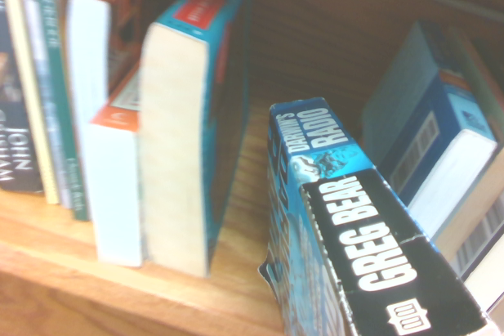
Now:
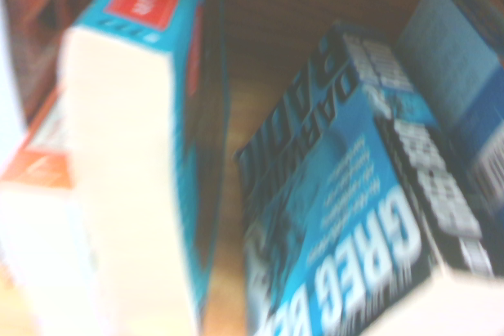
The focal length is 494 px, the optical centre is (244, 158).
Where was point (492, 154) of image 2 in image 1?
[422, 142]
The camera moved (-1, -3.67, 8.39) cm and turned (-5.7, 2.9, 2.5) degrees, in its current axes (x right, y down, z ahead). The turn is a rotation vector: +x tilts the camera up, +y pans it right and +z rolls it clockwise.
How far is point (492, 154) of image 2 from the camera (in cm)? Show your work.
Match in image 1: (422, 142)
Lens distortion: small
Corrected for the turn = (422, 142) rotated by (5.7, -2.9, -2.5) degrees = (394, 86)
Disparity in x = 394 - 492 = -98 px
Pixels from centre = 394 - 244 = 150 px
Depth = (focal length * move right - pixels from centre * move ahead) / disparity = (494 * (-1) - 150 * 8.39) / (-98) = (-494 - 1258.5) / (-98) = -1752.5 / (-98) = 17.9 cm
